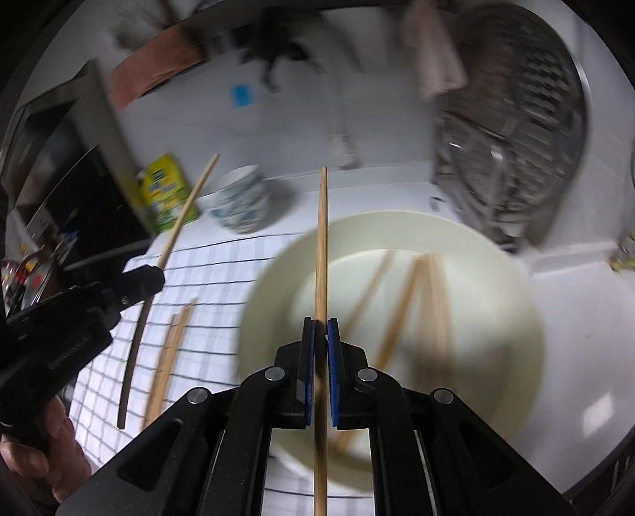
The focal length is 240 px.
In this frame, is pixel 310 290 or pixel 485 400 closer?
pixel 485 400

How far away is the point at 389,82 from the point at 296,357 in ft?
1.479

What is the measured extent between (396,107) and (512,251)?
32.1cm

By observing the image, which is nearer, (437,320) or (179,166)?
(437,320)

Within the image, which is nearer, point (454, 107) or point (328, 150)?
point (454, 107)

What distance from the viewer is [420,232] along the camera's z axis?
0.285 m

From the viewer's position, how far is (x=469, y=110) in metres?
0.257

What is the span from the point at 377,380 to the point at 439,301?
20.9cm

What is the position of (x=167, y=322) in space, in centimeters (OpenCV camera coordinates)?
(-24.5, 8.4, 33.4)

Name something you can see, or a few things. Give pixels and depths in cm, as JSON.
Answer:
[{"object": "cream basin", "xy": [516, 278], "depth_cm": 19.2}]

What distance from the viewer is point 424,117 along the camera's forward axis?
365 mm

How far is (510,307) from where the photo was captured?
203 millimetres

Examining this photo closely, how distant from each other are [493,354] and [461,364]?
41 millimetres

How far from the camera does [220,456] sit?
0.043 metres

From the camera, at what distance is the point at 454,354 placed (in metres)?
0.209

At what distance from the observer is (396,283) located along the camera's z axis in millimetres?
280

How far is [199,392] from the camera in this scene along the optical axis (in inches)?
2.55

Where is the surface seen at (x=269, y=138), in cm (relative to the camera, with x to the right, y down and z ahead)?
(-9.7, -25.9, 42.1)
